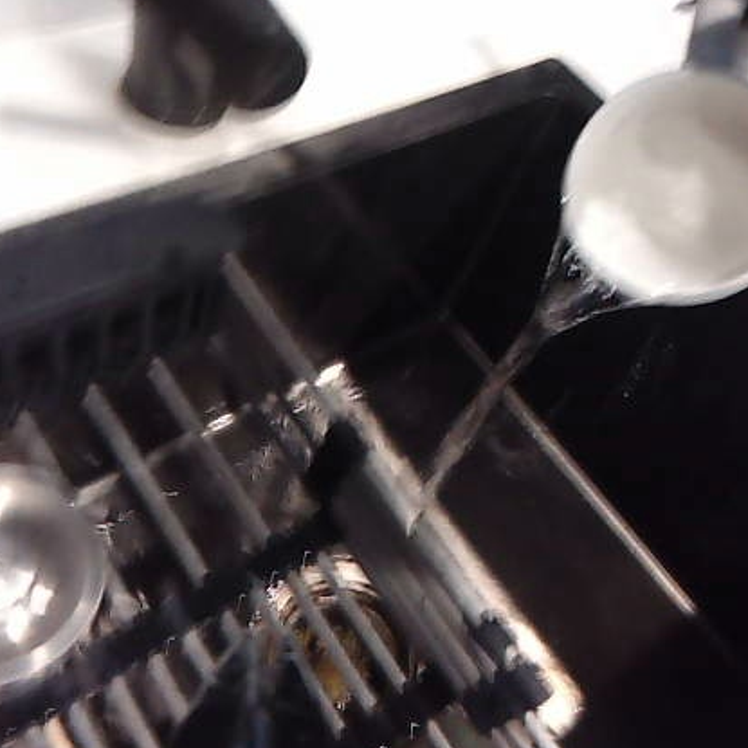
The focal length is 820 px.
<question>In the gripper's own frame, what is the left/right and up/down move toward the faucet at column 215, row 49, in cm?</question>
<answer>Go 4.1 cm left and 2.8 cm up.</answer>
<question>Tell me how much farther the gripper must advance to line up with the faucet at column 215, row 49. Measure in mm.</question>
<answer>Still 243 mm.</answer>
